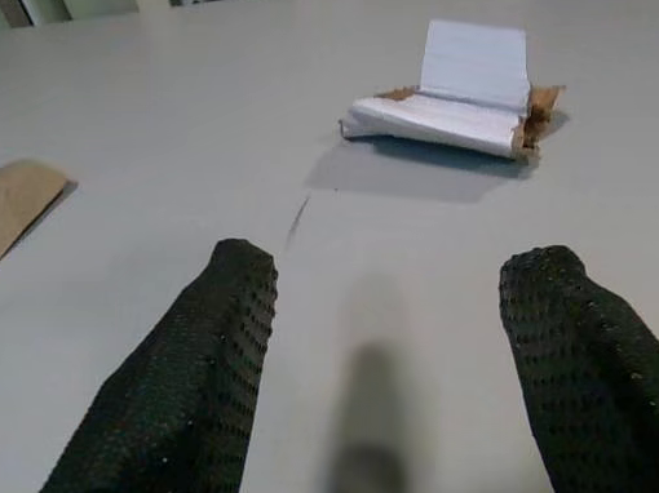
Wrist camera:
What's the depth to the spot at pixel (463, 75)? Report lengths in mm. Approx. 241 millimeters.
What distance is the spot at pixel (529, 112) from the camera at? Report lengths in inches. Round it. Approx. 9 inches.
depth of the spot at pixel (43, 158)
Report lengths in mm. Approx. 325 millimeters.
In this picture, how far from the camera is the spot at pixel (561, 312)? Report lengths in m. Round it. Approx. 0.08 meters.
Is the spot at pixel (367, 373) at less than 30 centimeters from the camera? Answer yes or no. Yes.
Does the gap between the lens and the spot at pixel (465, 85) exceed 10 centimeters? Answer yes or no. Yes.
